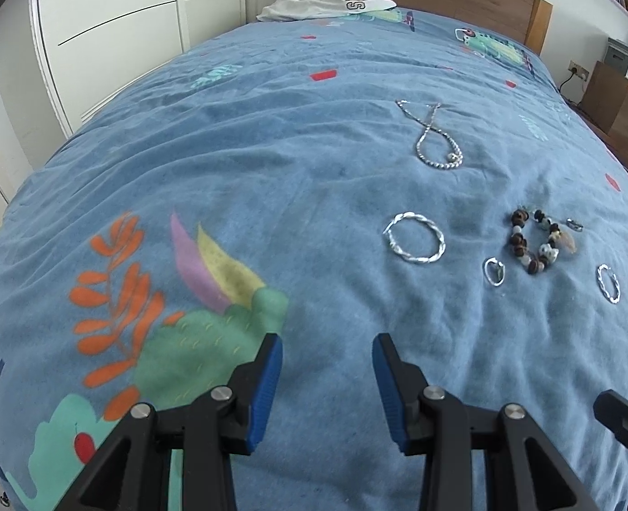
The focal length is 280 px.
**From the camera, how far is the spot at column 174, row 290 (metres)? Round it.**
0.15 m.

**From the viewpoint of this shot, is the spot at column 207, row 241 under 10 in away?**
Yes.

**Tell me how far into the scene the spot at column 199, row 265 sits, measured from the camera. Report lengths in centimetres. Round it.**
16 cm.

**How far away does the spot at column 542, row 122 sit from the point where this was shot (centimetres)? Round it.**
35 cm.

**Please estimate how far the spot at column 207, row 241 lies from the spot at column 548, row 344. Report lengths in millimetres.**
232 mm.

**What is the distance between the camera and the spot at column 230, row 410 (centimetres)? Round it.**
7 cm.

